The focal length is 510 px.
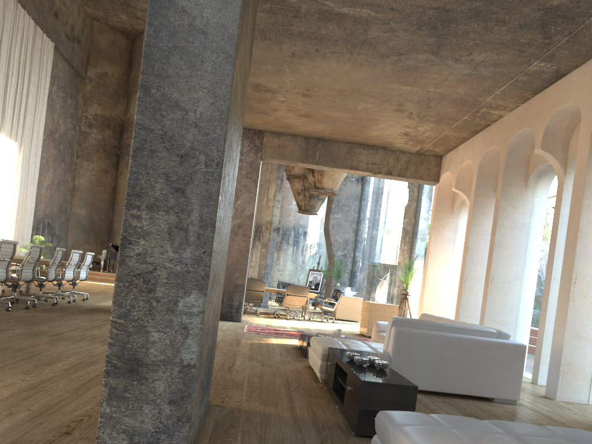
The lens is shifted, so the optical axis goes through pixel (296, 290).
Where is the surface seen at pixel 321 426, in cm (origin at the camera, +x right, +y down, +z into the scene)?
(17, 91, 340)

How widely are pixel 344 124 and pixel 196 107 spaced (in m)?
7.06

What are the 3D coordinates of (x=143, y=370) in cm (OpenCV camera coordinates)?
(-74, 39, 247)

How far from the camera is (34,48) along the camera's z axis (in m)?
17.7

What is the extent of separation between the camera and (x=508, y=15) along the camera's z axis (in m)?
5.08

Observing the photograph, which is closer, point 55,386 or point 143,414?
point 143,414

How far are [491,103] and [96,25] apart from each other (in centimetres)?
2178

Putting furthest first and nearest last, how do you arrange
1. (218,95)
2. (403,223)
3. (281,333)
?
(403,223) > (281,333) > (218,95)

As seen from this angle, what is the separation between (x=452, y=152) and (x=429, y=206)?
1570cm

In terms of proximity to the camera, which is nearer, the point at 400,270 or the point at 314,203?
the point at 314,203

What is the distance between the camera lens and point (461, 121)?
821 centimetres

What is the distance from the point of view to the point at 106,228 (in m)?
24.5

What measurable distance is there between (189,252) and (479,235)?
710cm

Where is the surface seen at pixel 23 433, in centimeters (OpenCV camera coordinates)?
(-138, 73, 259)

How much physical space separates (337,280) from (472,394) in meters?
11.3

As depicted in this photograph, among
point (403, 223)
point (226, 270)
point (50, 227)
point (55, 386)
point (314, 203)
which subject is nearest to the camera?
point (55, 386)

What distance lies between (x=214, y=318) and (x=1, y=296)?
6314mm

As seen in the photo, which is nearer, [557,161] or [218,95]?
[218,95]

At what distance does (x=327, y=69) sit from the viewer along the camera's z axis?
22.5ft

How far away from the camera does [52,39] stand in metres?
19.3

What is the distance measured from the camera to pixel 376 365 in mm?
3779

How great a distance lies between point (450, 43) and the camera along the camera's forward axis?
576 centimetres

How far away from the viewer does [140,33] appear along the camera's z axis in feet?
77.7
